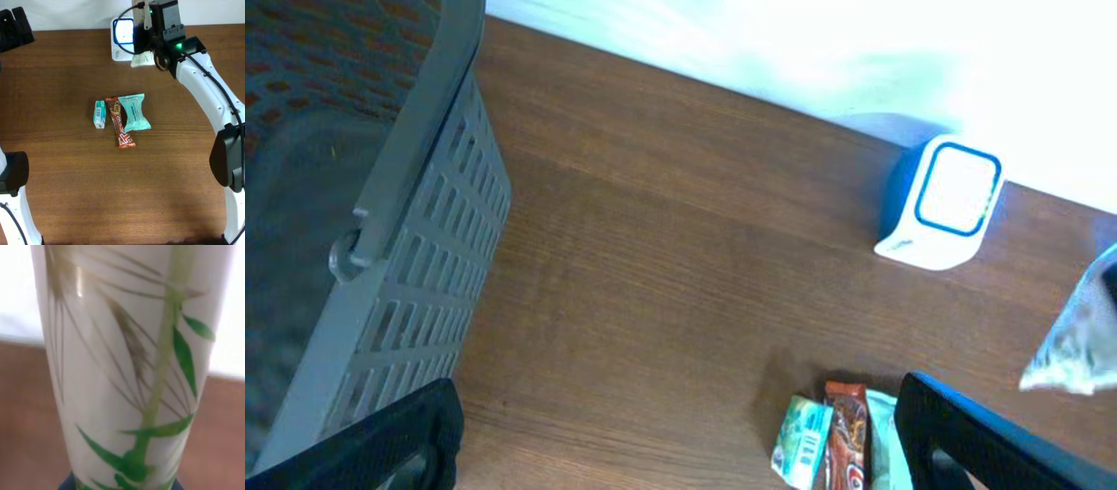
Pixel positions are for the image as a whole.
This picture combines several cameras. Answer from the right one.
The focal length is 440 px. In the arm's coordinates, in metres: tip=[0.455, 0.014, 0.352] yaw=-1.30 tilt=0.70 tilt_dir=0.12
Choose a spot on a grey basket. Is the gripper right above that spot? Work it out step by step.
Grey basket: pixel (381, 204)
Where the gripper would land: (634, 362)
Offset right in the picture ≈ -0.108 m
Offset up in the picture ≈ 0.065 m
Picture right, in the arm's axes = (cos(yaw), sin(yaw)) = (cos(-1.30), sin(-1.30)) = (0.267, -0.964)
Picture up, in the arm's axes = (-sin(yaw), cos(yaw)) = (0.964, 0.267)
Move = offset right · picture right + offset up · picture up = -0.108 · (0.267, -0.964) + 0.065 · (0.964, 0.267) = (0.034, 0.121) m
New position = tip + move = (0.455, 0.014) + (0.034, 0.121) = (0.489, 0.135) m
Length of the move = √(0.034² + 0.121²) = 0.126 m
Lined up (within 0.02 m)? 0.126 ≥ 0.02, so no
